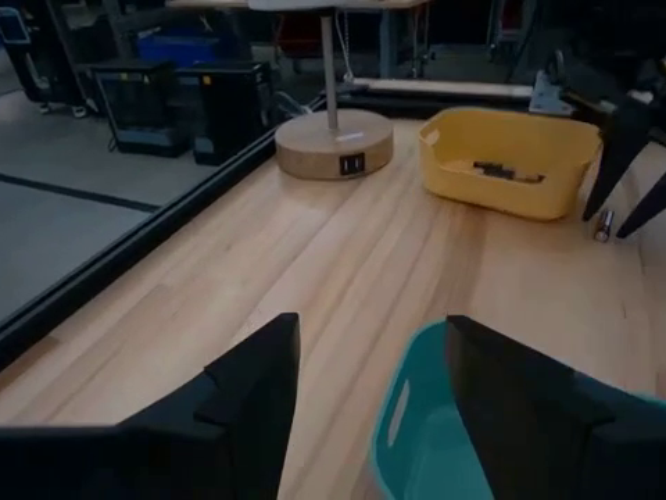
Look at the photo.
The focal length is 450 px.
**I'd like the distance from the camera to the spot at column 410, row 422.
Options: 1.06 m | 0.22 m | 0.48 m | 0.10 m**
0.22 m

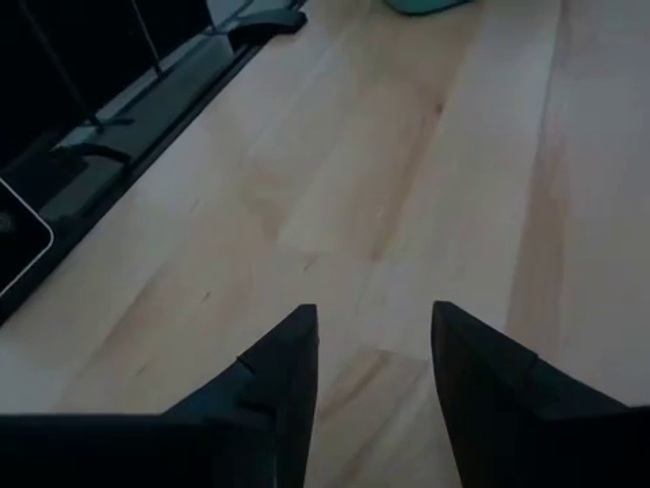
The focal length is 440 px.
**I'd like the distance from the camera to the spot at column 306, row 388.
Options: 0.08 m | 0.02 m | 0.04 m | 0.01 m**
0.08 m

